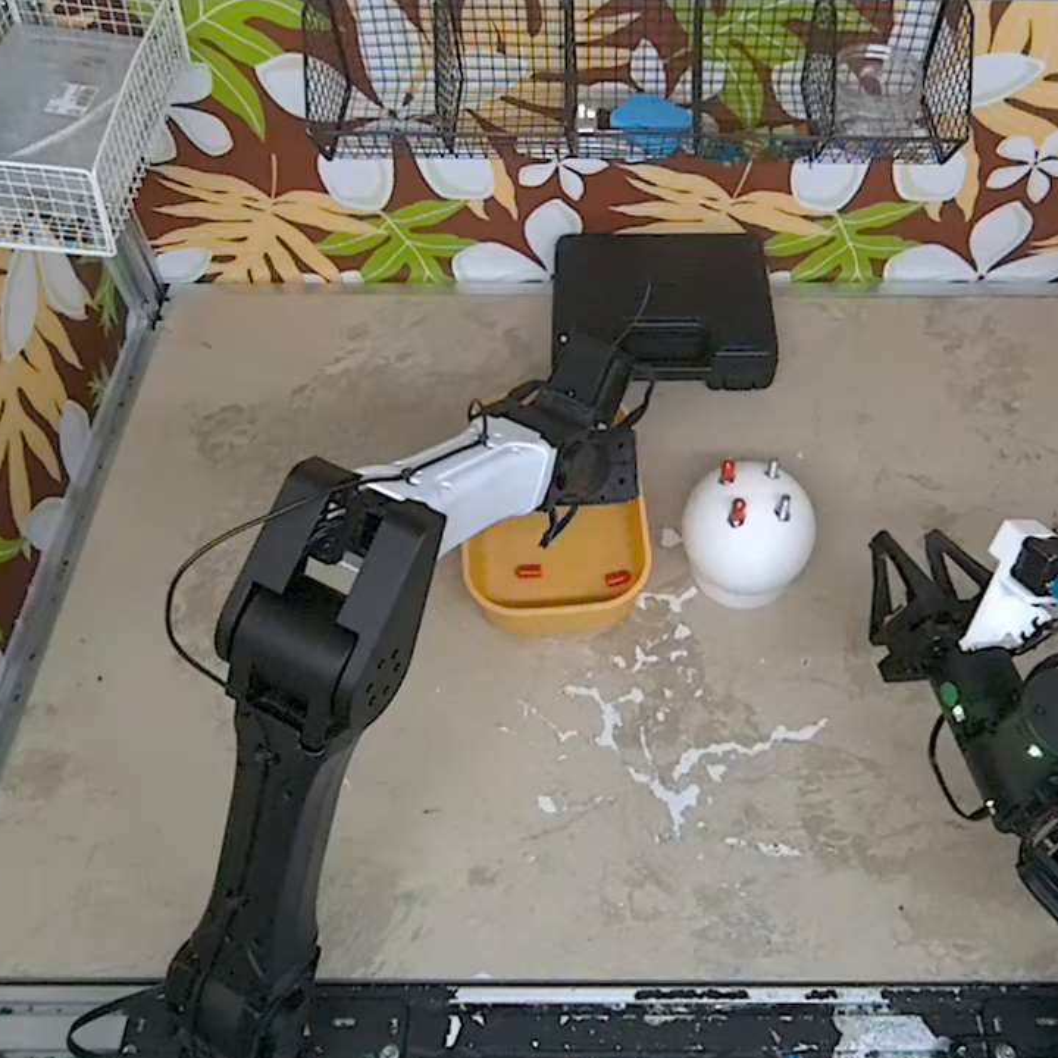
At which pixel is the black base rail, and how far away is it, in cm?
(359, 1049), 75.5 cm
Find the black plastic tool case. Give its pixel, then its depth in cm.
(625, 303), 115.8 cm
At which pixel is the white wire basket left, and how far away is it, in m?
(60, 134), 0.836 m
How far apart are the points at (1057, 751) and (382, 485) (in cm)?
40.9
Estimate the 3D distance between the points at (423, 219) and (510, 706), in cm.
55.0
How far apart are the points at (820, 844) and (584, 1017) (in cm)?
22.1
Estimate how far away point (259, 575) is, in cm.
58.8
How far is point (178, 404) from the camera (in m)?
1.121
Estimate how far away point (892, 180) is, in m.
1.155
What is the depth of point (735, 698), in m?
0.928
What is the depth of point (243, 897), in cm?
62.4
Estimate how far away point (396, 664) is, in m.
0.596
